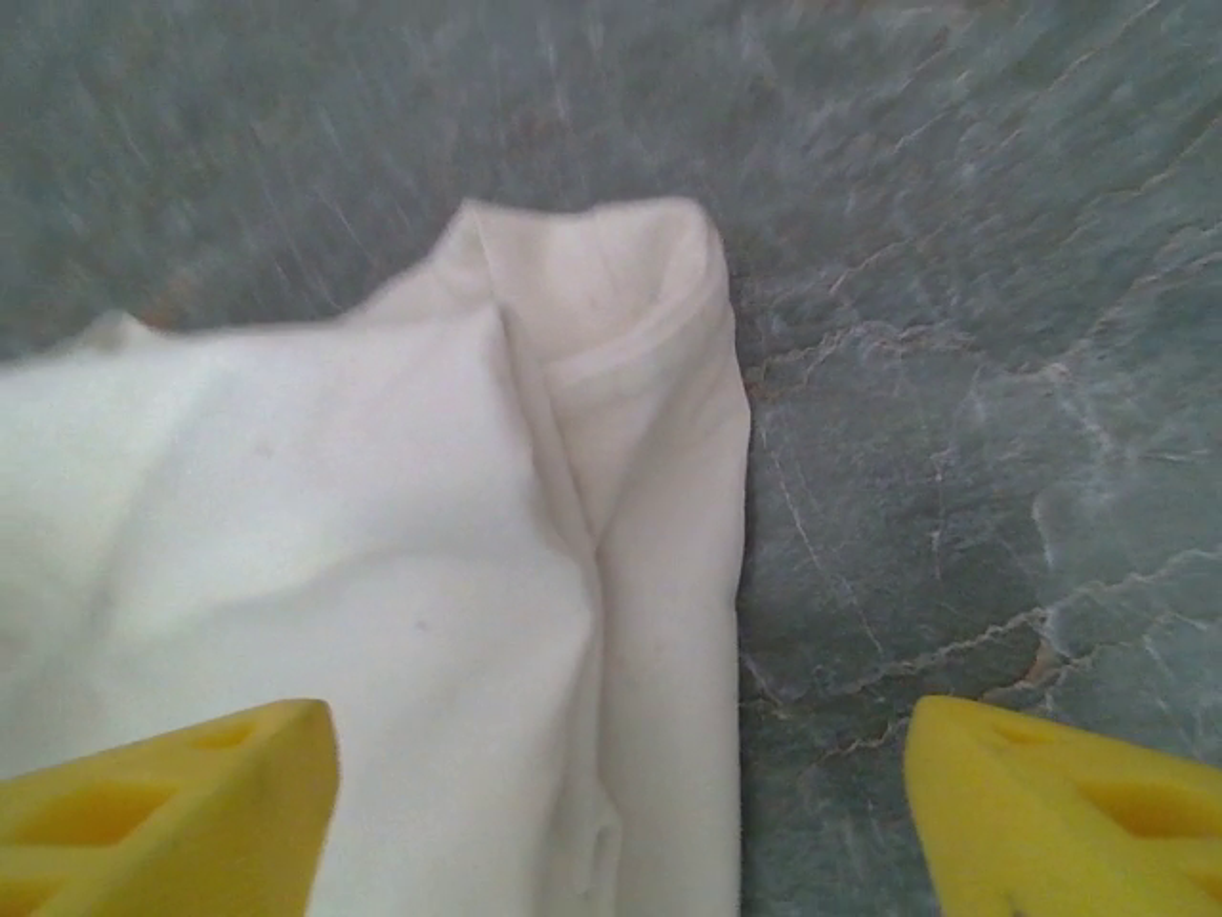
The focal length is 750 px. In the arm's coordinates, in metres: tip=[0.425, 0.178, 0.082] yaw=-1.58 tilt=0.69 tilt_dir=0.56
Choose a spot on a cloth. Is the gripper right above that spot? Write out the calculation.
Cloth: at (531, 669)
Where the gripper would land: (745, 661)
Gap right in the image ~ -0.037 m
Gap up in the image ~ -0.001 m
Image right, in the arm's axes = (cos(yaw), sin(yaw)) = (cos(-1.58), sin(-1.58)) = (-0.009, -1.000)
Image up, in the arm's axes = (-sin(yaw), cos(yaw)) = (1.000, -0.009)
Move = gap right * image right + gap up * image up = -0.037 * (-0.009, -1.000) + (-0.001) * (1.000, -0.009) = (-0.001, 0.037) m
New position = tip + move = (0.425, 0.178) + (-0.001, 0.037) = (0.424, 0.215) m
Length of the move = sqrt((-0.001)**2 + 0.037**2) = 0.037 m
Lined up (within 0.02 m)? 0.037 >= 0.02, so no
